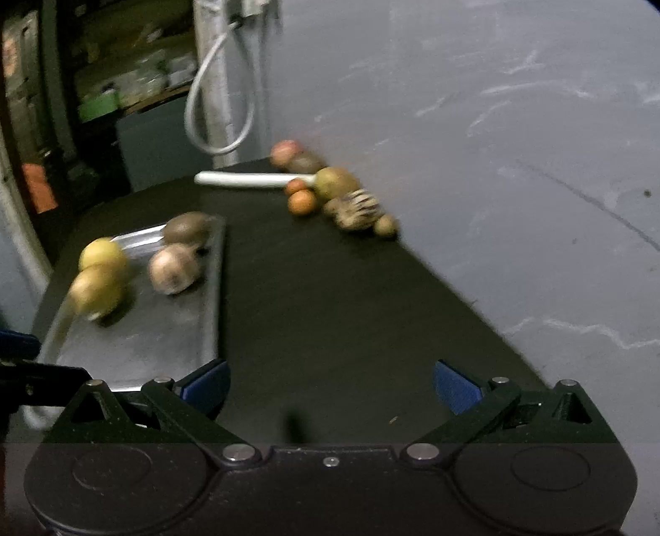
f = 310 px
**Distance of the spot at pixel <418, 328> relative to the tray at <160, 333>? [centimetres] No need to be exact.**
24 centimetres

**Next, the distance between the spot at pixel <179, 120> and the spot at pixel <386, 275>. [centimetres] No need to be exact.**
111 centimetres

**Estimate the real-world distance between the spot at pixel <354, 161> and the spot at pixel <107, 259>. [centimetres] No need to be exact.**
34 centimetres

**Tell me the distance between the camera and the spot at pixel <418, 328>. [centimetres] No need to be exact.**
26 centimetres

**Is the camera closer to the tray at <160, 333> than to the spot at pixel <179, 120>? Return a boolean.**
true

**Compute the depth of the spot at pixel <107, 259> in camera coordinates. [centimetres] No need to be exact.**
29 centimetres

